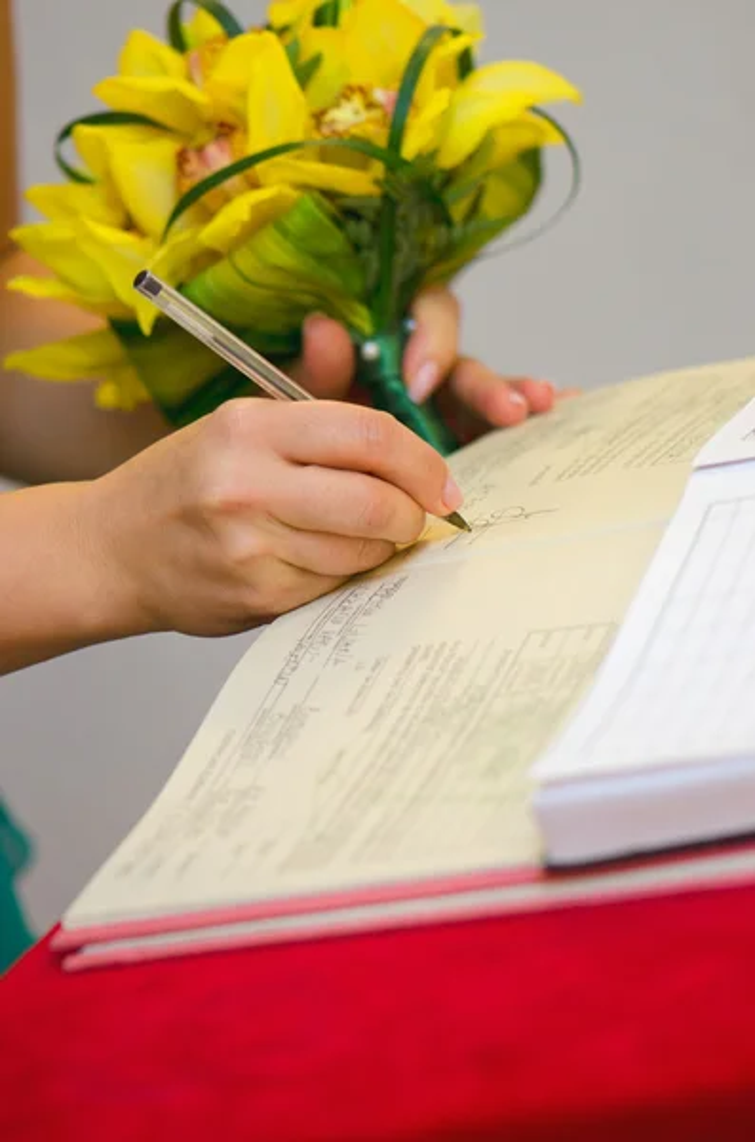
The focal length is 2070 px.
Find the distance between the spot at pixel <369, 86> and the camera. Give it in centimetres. 77.4 cm
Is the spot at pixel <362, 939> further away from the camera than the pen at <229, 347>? no
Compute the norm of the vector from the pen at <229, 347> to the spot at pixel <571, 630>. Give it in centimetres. 15.9 cm
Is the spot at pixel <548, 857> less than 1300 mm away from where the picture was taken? yes
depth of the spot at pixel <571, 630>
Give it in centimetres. 59.5 cm
